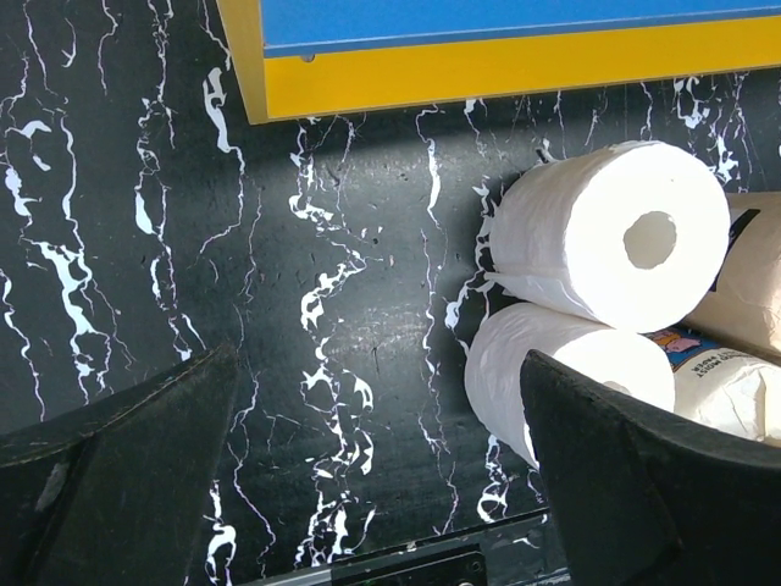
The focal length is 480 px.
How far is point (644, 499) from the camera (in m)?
0.077
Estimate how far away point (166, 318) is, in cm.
32.0
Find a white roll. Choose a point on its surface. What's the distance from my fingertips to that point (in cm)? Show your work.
Where the fingertips would meet: pixel (375, 357), depth ≈ 14.9 cm
White roll: pixel (611, 237), depth ≈ 26.9 cm
Forward = object depth - fingertip depth = 26.9 - 14.9 = 12.0 cm
Right of the fingertips ≈ 13.2 cm
Down from the fingertips ≈ -5.2 cm
Distance = √(forward² + right² + down²) = √(12.0² + 13.2² + (-5.2)²) = 18.6 cm
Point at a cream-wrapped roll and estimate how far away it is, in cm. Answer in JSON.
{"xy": [738, 310], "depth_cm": 30.5}
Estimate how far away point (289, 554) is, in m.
0.366
